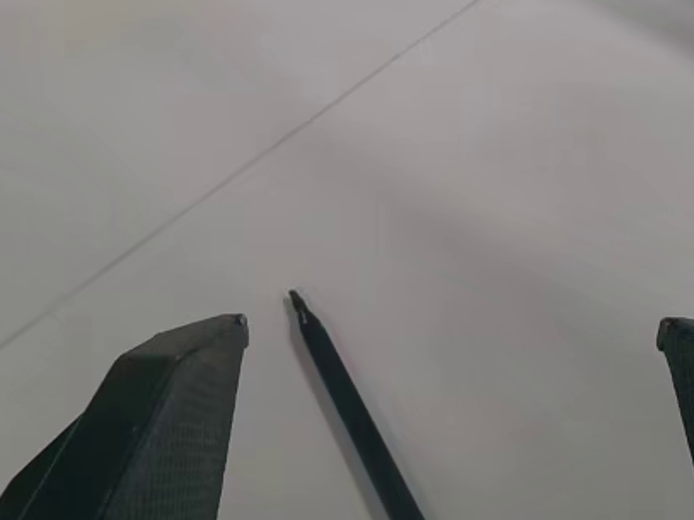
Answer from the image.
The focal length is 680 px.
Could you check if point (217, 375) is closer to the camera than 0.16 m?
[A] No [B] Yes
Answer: [B] Yes
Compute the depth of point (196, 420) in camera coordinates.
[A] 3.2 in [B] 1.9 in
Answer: [A] 3.2 in
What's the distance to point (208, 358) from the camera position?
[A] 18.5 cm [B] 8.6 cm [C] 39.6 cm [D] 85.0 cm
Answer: [B] 8.6 cm
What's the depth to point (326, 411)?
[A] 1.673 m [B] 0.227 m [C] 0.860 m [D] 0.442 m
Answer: [B] 0.227 m
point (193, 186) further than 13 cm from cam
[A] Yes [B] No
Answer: [A] Yes
